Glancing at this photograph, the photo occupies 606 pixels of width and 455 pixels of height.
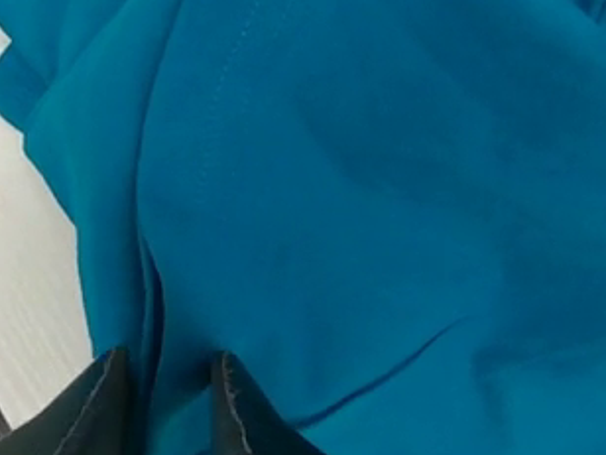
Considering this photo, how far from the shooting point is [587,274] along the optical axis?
0.184m

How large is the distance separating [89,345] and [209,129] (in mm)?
111

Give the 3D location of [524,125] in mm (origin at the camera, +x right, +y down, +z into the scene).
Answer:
(48, -22, 180)

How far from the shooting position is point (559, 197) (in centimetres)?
18.2

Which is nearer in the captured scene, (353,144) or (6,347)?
(353,144)

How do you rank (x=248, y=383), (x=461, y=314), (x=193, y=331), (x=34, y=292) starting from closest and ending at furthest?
1. (x=248, y=383)
2. (x=193, y=331)
3. (x=461, y=314)
4. (x=34, y=292)

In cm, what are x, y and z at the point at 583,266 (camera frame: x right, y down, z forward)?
(6.3, 0.9, 18.3)

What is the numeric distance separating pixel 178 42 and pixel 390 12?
0.154ft

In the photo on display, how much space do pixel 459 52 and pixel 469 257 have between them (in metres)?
0.046

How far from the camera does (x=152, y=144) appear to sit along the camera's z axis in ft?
0.546

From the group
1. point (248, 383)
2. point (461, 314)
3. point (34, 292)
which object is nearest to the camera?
point (248, 383)

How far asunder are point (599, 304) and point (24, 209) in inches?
6.70

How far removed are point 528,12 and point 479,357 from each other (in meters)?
0.078

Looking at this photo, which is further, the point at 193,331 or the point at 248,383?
the point at 193,331

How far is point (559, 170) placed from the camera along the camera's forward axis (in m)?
0.181

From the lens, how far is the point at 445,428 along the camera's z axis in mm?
190

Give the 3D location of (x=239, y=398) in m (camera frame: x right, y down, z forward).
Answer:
(-0.010, 0.026, 0.114)

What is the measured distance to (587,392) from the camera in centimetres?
18.9

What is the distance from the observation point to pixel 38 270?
0.807ft

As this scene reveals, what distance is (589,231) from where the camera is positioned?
0.182 m

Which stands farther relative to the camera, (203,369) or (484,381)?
(484,381)

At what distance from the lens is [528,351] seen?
7.41 inches

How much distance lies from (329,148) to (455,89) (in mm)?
30
